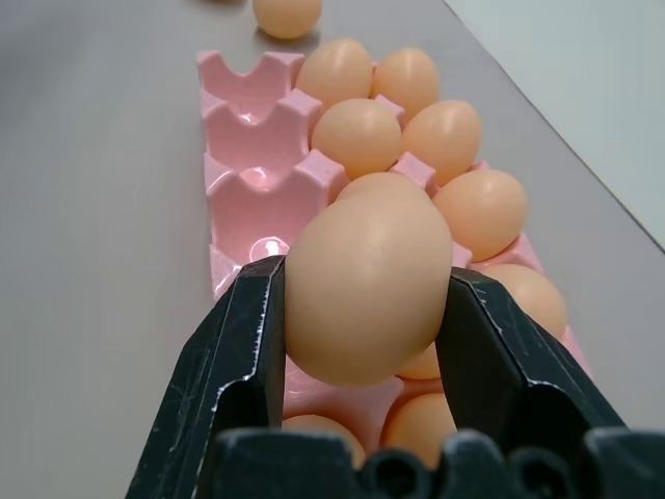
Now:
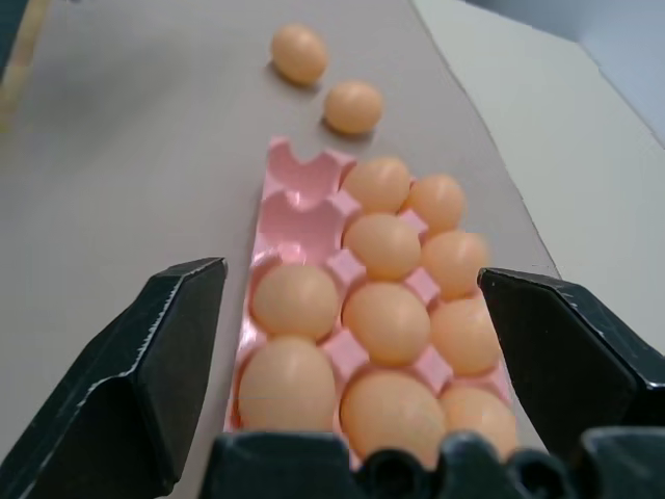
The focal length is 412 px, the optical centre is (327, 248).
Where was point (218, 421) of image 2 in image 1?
hidden
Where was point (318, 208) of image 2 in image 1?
[273, 117]
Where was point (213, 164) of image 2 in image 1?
[142, 103]
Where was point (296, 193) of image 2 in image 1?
[245, 115]
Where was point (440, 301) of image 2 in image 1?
[436, 186]
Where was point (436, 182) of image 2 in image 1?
[402, 56]
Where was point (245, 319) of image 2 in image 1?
[215, 253]
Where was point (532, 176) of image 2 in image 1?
[505, 42]
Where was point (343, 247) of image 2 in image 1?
[312, 150]
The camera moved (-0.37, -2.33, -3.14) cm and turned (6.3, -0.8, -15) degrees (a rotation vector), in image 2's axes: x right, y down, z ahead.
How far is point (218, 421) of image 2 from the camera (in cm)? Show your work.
Match in image 1: hidden, so can't triangulate
Depth: about 18.2 cm
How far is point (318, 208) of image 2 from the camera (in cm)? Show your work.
Match in image 1: (273, 117)
Lens distortion: small
Corrected for the turn = (273, 117) rotated by (-6.3, 0.8, 15) degrees = (309, 157)
Parallax in y = 157 - 208 = -51 px
Pixels from centre = 157 - 248 = -91 px
Depth = (focal length * move down - pixels from centre * move ahead) / parallax = (412 * (-2.33) - (-91) * (-3.14)) / (-51) = (-959.96 - 285.74) / (-51) = -1245.7 / (-51) = 24.4 cm
